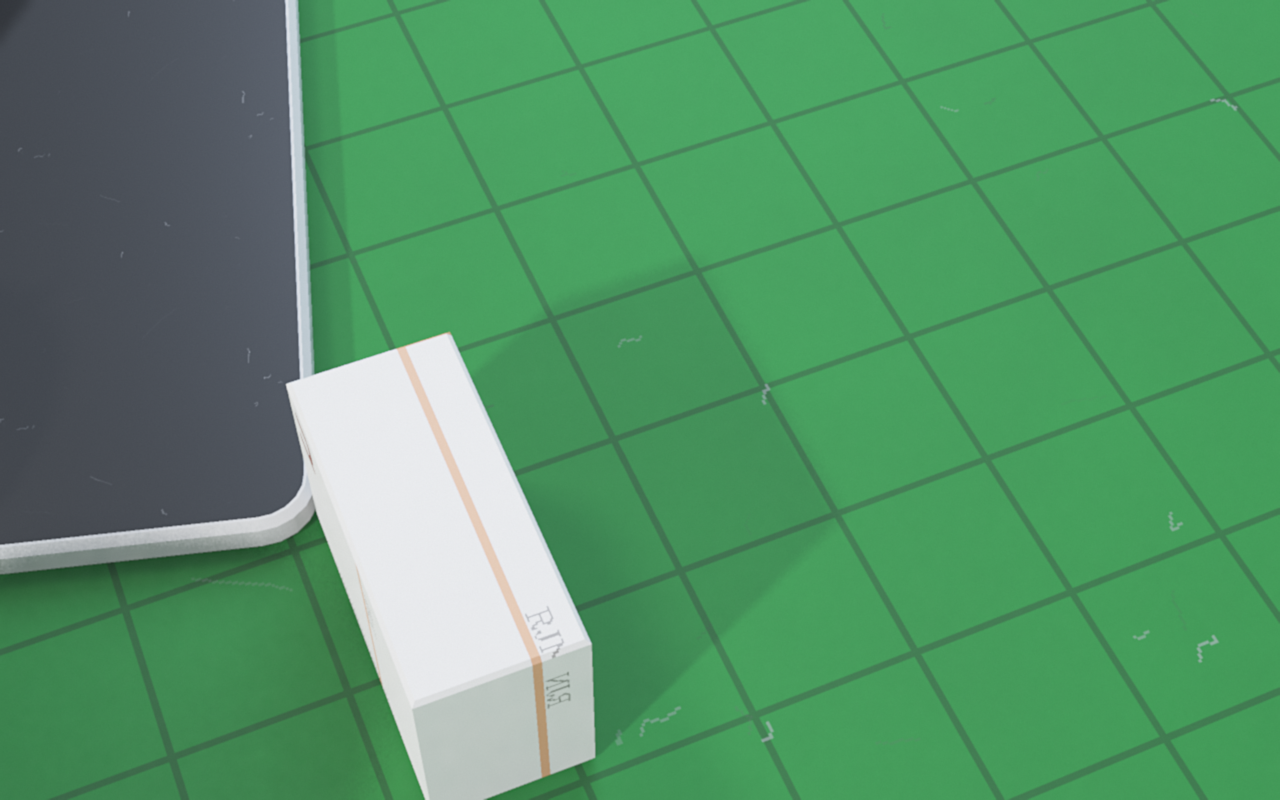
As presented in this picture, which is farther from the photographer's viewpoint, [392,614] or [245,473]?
[245,473]

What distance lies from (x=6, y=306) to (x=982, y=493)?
0.193m

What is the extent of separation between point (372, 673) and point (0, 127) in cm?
15.3

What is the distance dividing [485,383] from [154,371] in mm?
64

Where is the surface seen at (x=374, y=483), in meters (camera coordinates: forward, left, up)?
(0.328, 0.044, -0.014)

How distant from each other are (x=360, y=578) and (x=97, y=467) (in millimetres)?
76

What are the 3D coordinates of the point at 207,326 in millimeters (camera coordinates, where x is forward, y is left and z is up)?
(389, 84, 14)

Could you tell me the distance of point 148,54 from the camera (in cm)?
43.3

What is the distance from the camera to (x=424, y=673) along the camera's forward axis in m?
0.307

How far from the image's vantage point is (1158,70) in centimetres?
44.3

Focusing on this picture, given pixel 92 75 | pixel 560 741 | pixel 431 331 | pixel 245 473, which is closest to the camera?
pixel 560 741

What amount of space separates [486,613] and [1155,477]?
14.0 centimetres

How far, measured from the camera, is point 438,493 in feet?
1.071

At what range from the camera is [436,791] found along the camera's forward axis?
329 millimetres

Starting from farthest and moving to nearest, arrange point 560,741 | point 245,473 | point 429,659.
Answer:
point 245,473 > point 560,741 > point 429,659

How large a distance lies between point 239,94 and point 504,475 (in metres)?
0.140

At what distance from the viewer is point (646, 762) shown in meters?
0.344

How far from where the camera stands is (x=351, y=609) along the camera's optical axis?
361 mm

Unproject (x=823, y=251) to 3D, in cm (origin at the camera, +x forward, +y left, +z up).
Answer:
(41.2, -3.8, 3.1)

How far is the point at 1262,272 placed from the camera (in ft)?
1.341

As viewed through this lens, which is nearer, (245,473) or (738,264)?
(245,473)

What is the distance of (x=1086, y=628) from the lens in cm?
36.0

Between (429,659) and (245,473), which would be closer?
(429,659)
